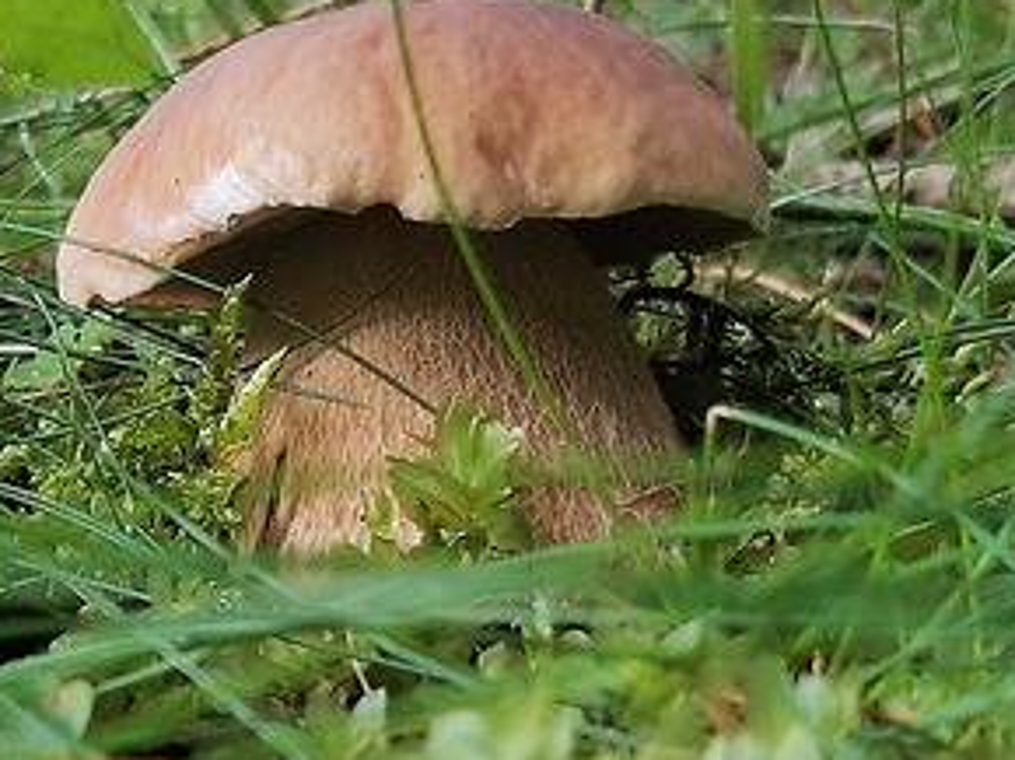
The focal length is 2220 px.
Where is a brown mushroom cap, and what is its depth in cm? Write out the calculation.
Position in the image: (369, 145)
Edge pixels: (96, 173), (726, 110)
Apparent size = sqrt((726 - 96)**2 + (173 - 110)**2) = 633 px
True size ~ 9.6 cm
Depth = focal length * true size / apparent size = 2220 * 9.6 / 633 = 33.7 cm
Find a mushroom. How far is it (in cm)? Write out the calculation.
Position in the image: (390, 257)
Edge pixels: (68, 236), (754, 229)
Apparent size = sqrt((754 - 68)**2 + (236 - 229)**2) = 686 px
True size ~ 10.7 cm
Depth = focal length * true size / apparent size = 2220 * 10.7 / 686 = 34.6 cm
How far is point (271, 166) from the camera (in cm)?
33.1
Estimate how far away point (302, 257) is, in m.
0.379
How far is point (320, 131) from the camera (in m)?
0.330
